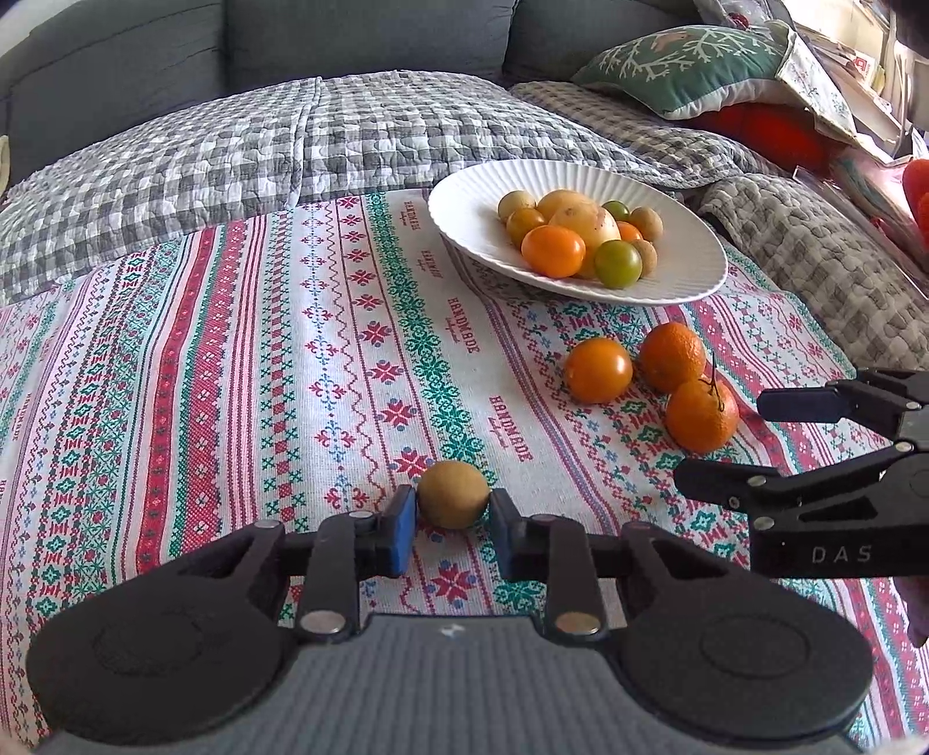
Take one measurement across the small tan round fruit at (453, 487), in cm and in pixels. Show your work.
True span ≈ 2.6 cm
Endpoints: (443, 529), (460, 461)
Span in the image = √((460 − 443)² + (529 − 461)²) = 70 px
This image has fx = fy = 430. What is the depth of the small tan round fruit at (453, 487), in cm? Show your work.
Depth = focal length × true span / span in the image = 430 × 2.6 / 70 = 16.0 cm
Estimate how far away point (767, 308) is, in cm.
26.1
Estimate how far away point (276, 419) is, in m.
0.192
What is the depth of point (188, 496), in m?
0.166
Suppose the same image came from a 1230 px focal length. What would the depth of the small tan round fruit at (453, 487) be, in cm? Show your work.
Depth = focal length × true span / span in the image = 1230 × 2.6 / 70 = 45.7 cm
